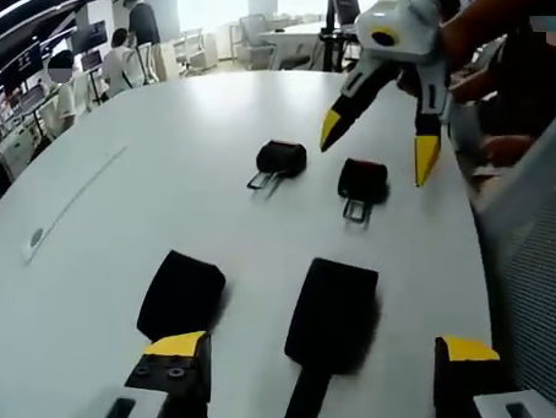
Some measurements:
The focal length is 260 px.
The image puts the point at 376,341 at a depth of 16 cm.
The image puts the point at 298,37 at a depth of 160 cm.
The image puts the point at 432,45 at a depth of 17 cm.
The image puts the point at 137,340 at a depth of 17 cm.
